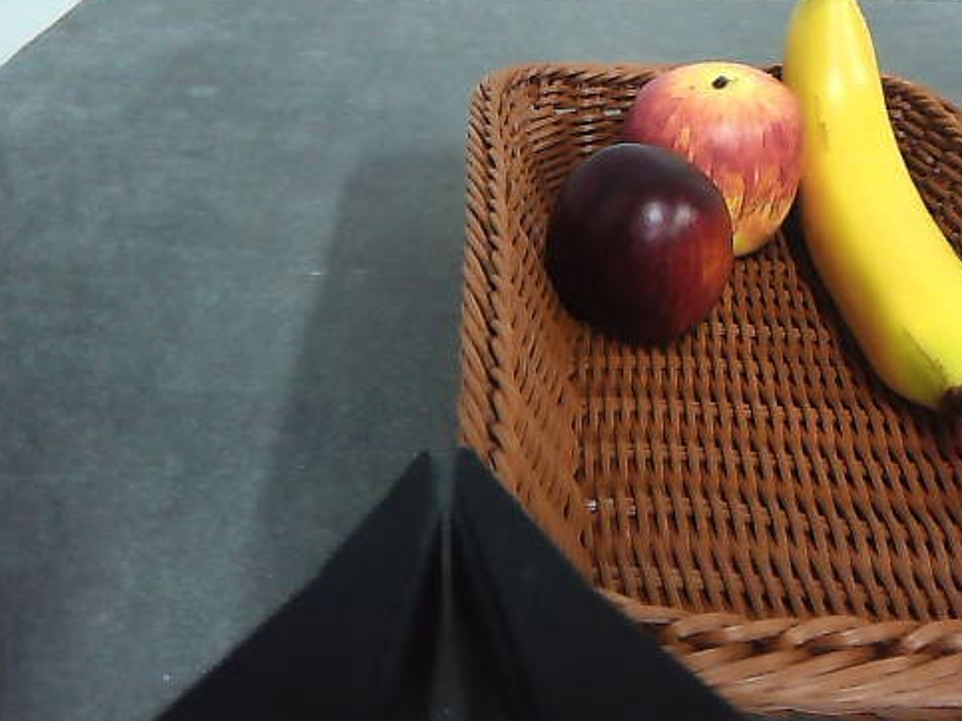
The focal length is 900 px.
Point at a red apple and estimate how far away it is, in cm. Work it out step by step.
Pixel: (721, 114)
Opposite edges: (666, 71), (791, 202)
Size in pixels = sqrt((791 - 666)^2 + (202 - 71)^2) = 181 px
Actual size: about 6.9 cm
Distance from the camera = focal length * actual size / size in pixels = 900 * 6.9 / 181 = 34.3 cm
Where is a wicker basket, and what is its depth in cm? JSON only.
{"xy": [833, 552], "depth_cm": 24.7}
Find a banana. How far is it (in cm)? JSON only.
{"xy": [913, 303], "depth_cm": 28.3}
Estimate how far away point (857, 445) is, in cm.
28.0
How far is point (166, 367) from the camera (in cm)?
31.9
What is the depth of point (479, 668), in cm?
9.8
